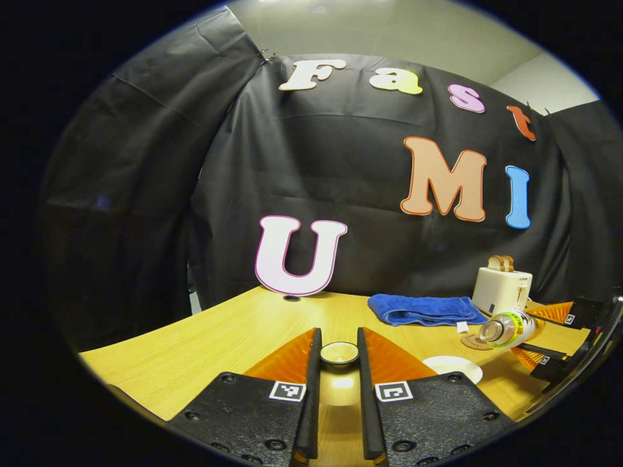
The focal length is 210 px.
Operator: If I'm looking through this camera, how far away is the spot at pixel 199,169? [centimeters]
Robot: About 70.9 cm.
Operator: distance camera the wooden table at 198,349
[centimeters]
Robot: About 25.1 cm.
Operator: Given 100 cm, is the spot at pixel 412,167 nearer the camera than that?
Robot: Yes.
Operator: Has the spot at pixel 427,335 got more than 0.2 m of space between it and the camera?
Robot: Yes.
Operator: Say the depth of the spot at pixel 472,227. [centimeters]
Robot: About 64.3 cm.
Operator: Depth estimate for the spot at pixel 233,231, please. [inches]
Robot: About 29.5 in.
